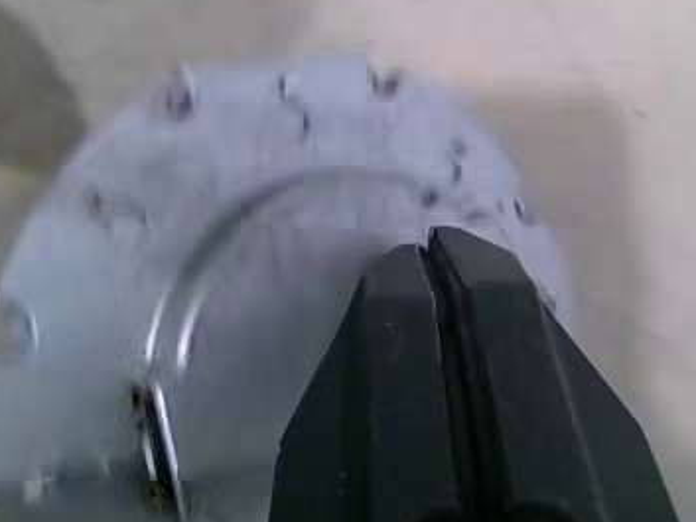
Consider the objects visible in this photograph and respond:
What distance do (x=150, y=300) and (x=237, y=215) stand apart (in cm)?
1.6

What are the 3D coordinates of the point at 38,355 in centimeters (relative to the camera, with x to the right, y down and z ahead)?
(-3.9, 1.2, 10.0)

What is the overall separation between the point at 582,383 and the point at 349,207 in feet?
0.160

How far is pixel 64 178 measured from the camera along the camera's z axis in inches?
4.13

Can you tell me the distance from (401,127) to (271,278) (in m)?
0.031

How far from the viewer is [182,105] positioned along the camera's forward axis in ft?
0.358

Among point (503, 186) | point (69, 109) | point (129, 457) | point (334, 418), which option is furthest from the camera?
point (69, 109)

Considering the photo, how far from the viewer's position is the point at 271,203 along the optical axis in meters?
0.108

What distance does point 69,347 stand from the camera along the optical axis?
10.0 centimetres

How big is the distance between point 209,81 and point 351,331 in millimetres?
52

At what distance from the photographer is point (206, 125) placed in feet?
0.357

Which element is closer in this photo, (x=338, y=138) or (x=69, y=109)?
(x=338, y=138)

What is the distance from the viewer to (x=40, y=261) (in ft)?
0.335

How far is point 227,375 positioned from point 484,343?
4.2 centimetres

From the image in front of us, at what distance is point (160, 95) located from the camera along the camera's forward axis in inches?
4.32

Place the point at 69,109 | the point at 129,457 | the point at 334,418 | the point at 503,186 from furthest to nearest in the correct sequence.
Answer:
the point at 69,109 → the point at 503,186 → the point at 129,457 → the point at 334,418

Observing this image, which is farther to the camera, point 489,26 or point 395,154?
point 489,26

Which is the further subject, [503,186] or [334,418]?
[503,186]

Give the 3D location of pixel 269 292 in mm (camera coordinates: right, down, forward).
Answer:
(-10, 4, 104)

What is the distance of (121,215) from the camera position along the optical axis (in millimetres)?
104

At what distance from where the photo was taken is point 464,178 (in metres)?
0.117

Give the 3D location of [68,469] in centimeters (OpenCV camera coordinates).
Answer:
(-3.4, 2.6, 9.8)

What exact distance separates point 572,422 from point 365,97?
0.065 metres
